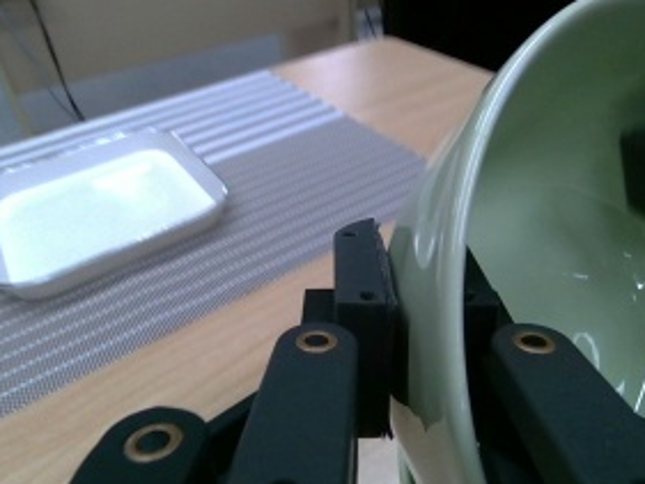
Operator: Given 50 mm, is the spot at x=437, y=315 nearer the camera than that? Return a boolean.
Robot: false
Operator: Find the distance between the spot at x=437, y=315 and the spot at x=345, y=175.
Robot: 318 mm
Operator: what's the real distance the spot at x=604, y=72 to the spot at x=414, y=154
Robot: 301 mm
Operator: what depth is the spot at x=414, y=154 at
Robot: 397 mm
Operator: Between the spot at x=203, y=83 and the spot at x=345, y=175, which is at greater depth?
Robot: the spot at x=203, y=83
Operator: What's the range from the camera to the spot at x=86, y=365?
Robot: 259 mm
